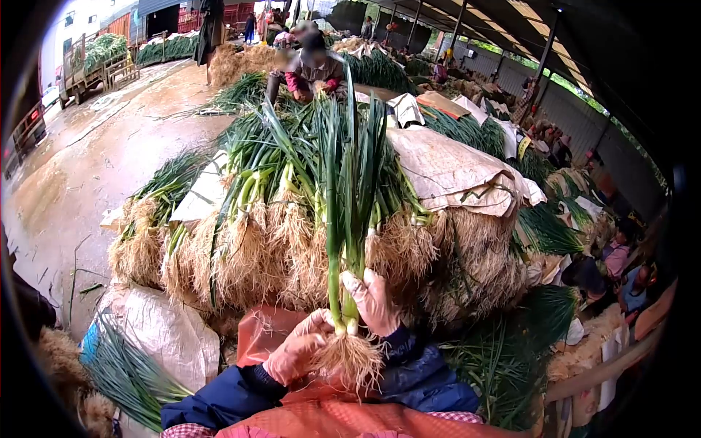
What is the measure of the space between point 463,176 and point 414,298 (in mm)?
346

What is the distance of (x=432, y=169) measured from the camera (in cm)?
57.0

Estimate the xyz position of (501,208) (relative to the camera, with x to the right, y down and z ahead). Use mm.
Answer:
(390, 6, 459)

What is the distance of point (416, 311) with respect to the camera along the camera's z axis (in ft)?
1.875

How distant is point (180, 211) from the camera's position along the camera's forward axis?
1.871 feet

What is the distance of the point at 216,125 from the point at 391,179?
1773 millimetres

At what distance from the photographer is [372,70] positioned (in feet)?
10.642

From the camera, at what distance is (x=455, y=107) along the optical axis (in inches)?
62.58

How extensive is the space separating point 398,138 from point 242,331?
2.451ft

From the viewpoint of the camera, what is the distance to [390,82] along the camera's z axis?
3.388 meters

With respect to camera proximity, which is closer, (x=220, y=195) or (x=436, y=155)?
(x=220, y=195)

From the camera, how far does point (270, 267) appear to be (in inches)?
18.20

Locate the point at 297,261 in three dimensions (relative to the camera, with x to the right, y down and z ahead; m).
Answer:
(-0.095, 0.111, 0.434)

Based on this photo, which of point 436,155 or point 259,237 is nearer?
point 259,237

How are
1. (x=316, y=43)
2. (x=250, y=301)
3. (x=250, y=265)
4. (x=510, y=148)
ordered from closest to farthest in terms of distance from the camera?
1. (x=250, y=265)
2. (x=250, y=301)
3. (x=316, y=43)
4. (x=510, y=148)

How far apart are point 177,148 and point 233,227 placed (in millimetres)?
1439

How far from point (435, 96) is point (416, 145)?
1.426 metres

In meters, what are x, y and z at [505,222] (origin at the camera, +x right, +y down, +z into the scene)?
(0.448, 0.046, 0.507)

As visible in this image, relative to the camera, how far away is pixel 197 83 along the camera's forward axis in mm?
2299

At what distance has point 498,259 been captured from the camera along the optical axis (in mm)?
512

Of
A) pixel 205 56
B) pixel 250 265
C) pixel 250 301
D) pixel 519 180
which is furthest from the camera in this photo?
pixel 205 56

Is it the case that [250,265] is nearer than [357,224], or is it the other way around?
[357,224]

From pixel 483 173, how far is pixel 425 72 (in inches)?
274.58
